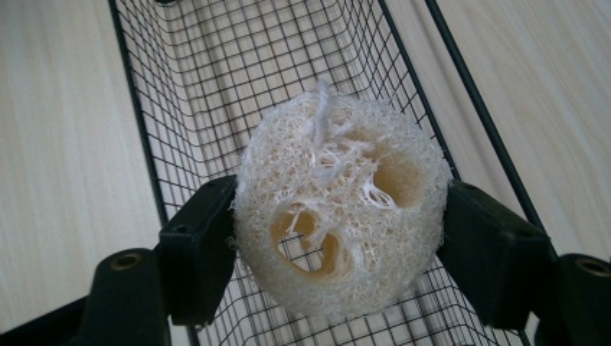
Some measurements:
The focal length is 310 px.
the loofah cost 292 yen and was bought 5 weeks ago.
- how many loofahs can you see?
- just one
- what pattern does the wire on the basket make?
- a grid of small squares
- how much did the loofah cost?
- the loofah cost 292 yen.
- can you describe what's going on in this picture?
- a dark gripper is holding a round, cream-coloured loofah between its fingers. below it is a black wire basket sitting on a pale, wood-look surface.
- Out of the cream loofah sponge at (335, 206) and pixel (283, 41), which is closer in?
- The cream loofah sponge at (335, 206).
